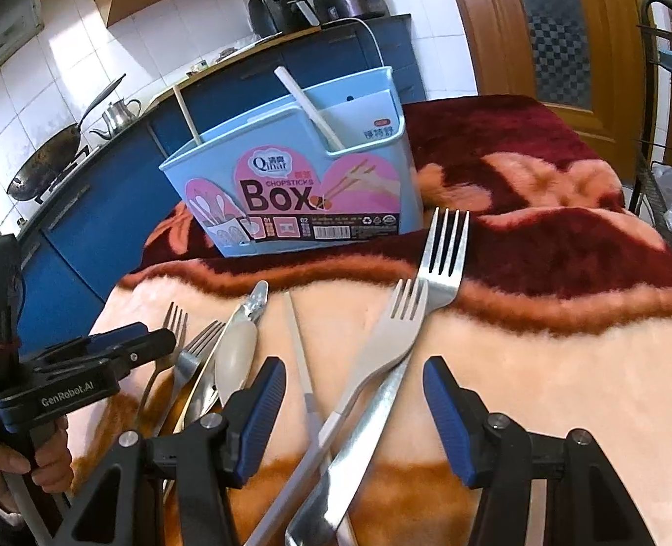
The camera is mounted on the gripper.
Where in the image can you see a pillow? I can't tell, because I don't see any pillow.
Locate a blue box with one point. column 303, row 190
What distance is the grey chopstick at column 298, row 338 from the camera at? 17.0 cm or so.
how far away is the spot at pixel column 584, row 148 from the camera in this shot Looks like 20.1 cm.
